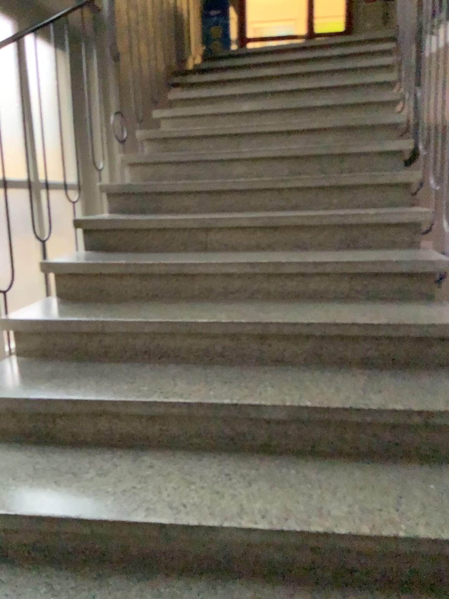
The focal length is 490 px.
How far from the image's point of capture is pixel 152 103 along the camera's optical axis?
141 inches

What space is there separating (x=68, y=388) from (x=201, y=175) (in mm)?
1533

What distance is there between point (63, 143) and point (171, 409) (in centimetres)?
249

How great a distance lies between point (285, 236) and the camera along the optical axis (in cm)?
221

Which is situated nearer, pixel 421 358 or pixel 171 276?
pixel 421 358

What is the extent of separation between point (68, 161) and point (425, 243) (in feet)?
7.78

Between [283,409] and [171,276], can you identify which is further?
[171,276]

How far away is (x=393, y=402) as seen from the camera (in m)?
1.36

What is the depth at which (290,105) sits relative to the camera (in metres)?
3.36

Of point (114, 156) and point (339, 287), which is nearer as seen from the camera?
point (339, 287)

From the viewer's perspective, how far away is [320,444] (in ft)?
4.57

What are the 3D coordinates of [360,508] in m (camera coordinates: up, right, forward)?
(-0.51, 0.32, 1.15)

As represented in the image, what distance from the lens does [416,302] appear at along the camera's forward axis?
5.73ft

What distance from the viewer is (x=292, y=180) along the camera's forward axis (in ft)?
8.35

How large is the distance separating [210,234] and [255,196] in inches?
14.1

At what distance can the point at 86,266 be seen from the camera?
2.04m

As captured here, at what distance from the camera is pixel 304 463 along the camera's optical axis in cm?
134

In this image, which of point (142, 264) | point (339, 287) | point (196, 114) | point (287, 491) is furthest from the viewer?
point (196, 114)

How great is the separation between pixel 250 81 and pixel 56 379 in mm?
3032

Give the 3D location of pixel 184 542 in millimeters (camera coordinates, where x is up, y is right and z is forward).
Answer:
(-605, -94, 1180)

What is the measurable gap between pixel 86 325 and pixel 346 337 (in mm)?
914

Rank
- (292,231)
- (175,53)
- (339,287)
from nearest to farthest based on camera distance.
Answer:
(339,287) → (292,231) → (175,53)

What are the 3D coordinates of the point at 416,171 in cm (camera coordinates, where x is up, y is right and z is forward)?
(58, 91, 231)
